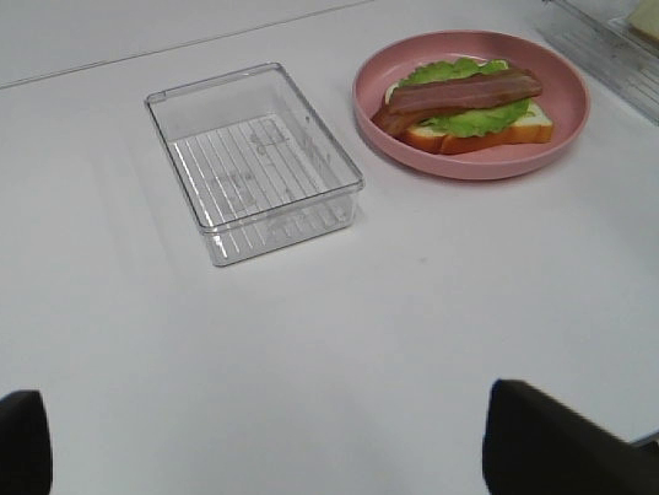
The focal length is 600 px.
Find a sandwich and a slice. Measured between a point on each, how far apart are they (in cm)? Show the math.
Sandwich: pixel (464, 105), depth ≈ 53.6 cm
Slice: pixel (531, 128), depth ≈ 53.1 cm
Difference in the image plane ≈ 6.1 cm
Depth difference = 53.6 - 53.1 = 0.5 cm
Distance = √(difference in the image plane² + depth difference²) = √(6.1² + 0.5²) = 6.1 cm
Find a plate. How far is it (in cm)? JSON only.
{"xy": [565, 101], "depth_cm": 56.1}
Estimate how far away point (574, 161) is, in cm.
53.3
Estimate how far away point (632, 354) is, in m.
0.41
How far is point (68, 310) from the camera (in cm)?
45.5
